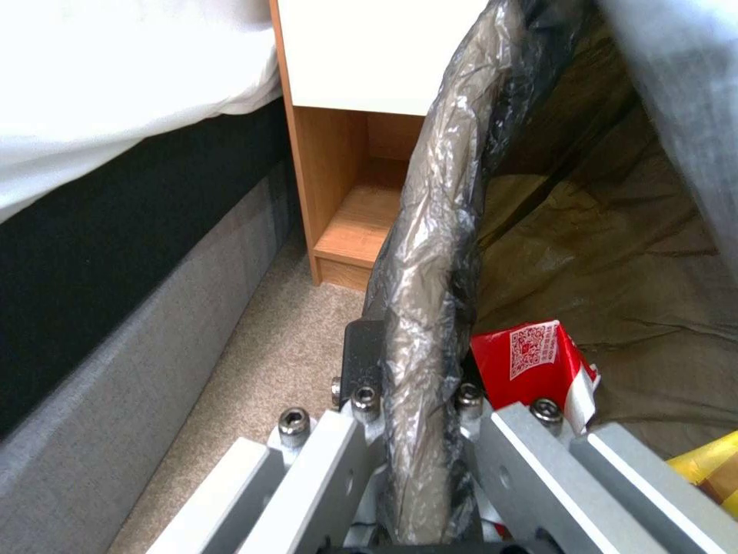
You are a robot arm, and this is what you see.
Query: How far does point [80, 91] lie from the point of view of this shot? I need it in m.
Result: 0.308 m.
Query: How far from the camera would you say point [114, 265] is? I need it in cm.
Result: 37.2 cm.
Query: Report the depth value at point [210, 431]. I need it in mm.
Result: 511 mm.
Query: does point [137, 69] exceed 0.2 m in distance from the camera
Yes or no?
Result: Yes.
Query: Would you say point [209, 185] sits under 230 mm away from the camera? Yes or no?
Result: No.
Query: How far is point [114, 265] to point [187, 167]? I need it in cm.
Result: 11.5 cm.
